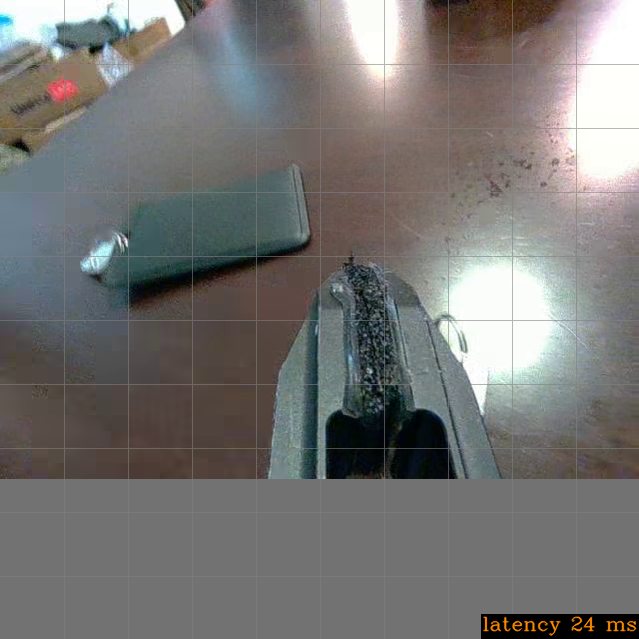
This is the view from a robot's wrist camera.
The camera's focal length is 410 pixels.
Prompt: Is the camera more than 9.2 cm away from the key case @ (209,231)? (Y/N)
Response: Y

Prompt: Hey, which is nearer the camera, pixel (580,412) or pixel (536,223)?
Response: Looks like pixel (580,412).

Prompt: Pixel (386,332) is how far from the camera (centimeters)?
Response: Maybe 7.8 cm.

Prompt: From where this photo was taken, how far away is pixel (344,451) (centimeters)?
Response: Pixel (344,451) sits about 6.8 cm away.

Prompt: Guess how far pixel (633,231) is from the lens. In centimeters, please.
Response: Around 14.7 cm.

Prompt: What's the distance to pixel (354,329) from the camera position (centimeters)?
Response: Around 7.9 cm.

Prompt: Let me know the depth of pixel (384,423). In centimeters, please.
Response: Pixel (384,423) sits about 6.8 cm away.

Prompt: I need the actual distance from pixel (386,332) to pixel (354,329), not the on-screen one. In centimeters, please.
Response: Somewhere around 0.6 cm.

